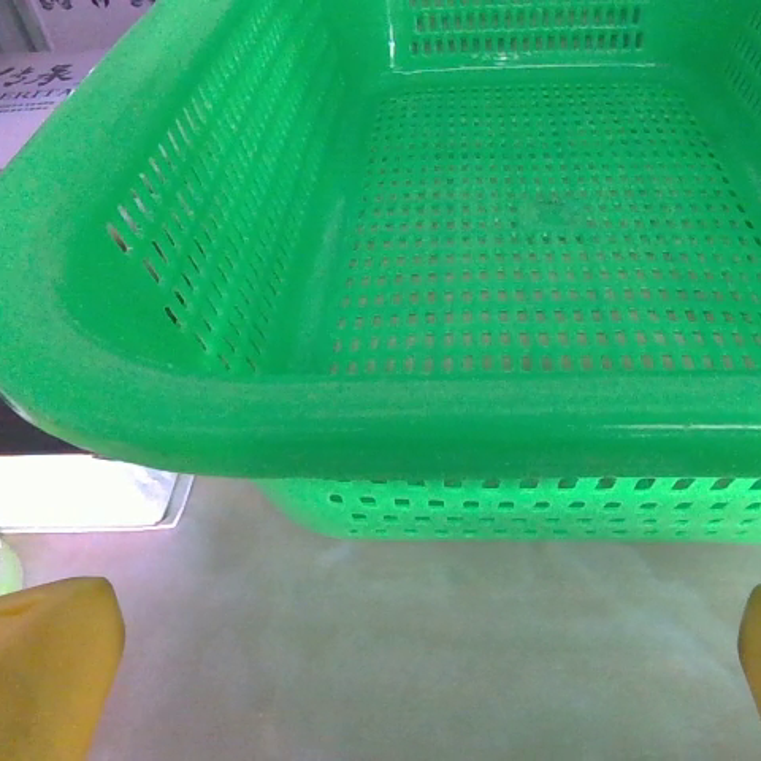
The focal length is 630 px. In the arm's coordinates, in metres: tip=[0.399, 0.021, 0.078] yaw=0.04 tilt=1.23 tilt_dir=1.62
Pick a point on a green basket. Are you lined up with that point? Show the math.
Green basket: pixel (443, 268)
Spot straight below the gripper: (431, 740)
Gap right in the image ≈ 0.005 m
Gap up in the image ≈ 0.166 m
Image right, in the arm's axes = (cos(yaw), sin(yaw)) = (cos(0.04), sin(0.04)) = (0.999, 0.040)
Image up, in the arm's axes = (-sin(yaw), cos(yaw)) = (-0.040, 0.999)
Move = gap right × image right + gap up × image up = 0.005 × (0.999, 0.040) + 0.166 × (-0.040, 0.999) = (-0.002, 0.166) m
New position = tip + move = (0.399, 0.021) + (-0.002, 0.166) = (0.397, 0.187) m
Length of the move = √((-0.002)² + 0.166²) = 0.166 m
Lined up (within 0.02 m)? 0.166 ≥ 0.02, so no
